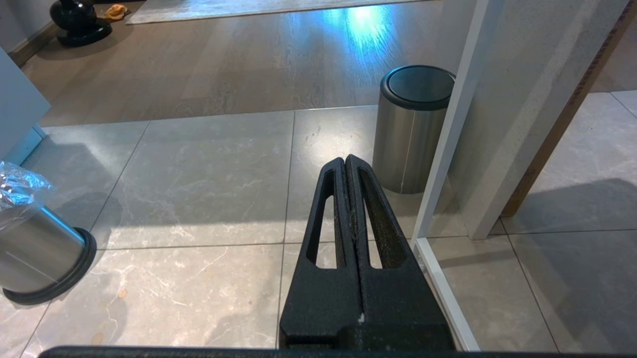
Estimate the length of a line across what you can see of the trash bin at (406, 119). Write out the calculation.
Real span ≈ 35.6 cm
Endpoints: (387, 188), (422, 65)
Span in pixels = √((422 − 387)² + (188 − 65)²) = 128 px
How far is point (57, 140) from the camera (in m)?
1.218
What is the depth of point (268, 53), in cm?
154.8
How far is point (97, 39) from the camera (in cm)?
174.6
